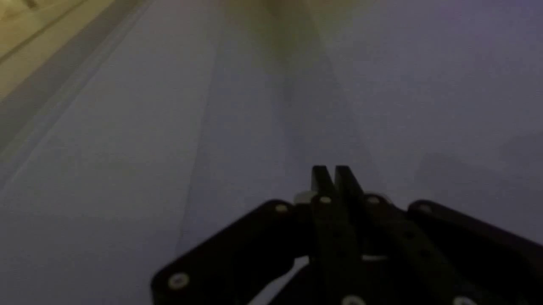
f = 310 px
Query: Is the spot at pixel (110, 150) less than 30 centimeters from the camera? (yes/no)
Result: Yes
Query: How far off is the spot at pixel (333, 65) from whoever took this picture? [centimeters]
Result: 43.7 centimeters
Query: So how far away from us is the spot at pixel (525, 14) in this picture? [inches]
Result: 10.2 inches
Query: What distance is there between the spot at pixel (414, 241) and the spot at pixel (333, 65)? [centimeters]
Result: 37.6 centimeters
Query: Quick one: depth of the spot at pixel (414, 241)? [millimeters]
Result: 94 millimeters
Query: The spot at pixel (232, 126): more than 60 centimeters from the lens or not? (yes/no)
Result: No
